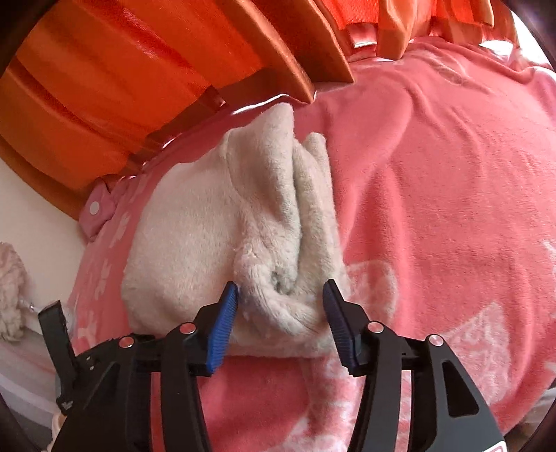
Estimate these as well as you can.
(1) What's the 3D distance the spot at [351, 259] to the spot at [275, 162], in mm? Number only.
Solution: 103
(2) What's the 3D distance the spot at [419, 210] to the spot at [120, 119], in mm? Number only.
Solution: 678
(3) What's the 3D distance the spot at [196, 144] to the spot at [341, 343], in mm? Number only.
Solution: 513
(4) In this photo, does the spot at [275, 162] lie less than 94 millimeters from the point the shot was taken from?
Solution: no
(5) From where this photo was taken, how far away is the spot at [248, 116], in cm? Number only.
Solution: 40.8
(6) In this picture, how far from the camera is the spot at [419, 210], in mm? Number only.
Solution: 160
